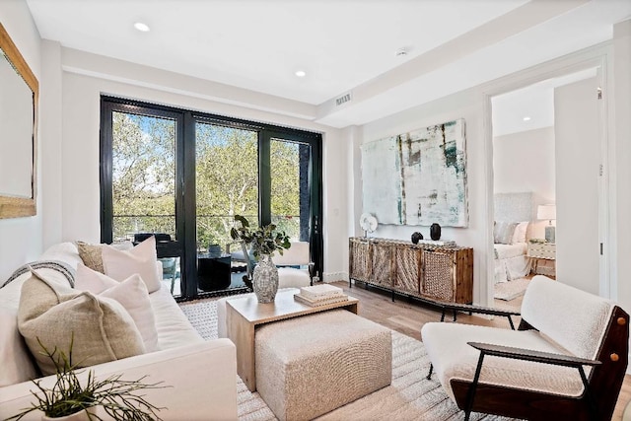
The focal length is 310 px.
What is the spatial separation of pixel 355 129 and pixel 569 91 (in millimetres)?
2733

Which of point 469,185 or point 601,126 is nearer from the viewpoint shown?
point 601,126

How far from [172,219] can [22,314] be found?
116 inches

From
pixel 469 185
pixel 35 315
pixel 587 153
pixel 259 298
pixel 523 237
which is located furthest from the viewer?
pixel 523 237

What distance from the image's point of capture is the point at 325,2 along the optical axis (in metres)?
2.37

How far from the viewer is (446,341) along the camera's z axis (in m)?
1.81

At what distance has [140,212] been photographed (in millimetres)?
3684

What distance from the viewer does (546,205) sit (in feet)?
18.2

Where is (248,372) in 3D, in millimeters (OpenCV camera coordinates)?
(-429, 1043, 2008)

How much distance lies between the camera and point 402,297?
13.8ft

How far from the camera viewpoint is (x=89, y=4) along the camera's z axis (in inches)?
94.8

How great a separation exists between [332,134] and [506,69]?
2.67 meters

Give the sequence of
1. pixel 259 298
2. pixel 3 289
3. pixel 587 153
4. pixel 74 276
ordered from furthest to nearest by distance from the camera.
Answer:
pixel 587 153
pixel 259 298
pixel 74 276
pixel 3 289

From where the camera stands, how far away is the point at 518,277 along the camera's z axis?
17.3 ft

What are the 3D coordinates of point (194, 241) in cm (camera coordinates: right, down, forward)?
(-154, 39, 398)

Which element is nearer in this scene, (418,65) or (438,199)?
(418,65)

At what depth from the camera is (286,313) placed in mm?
2146

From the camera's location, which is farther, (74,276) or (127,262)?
(127,262)

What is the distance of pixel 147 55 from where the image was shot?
126 inches

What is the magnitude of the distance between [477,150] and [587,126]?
3.13 ft

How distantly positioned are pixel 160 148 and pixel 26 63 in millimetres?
1703

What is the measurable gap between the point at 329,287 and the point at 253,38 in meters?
2.34

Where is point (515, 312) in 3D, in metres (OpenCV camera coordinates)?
(1.33, 0.68, 2.07)
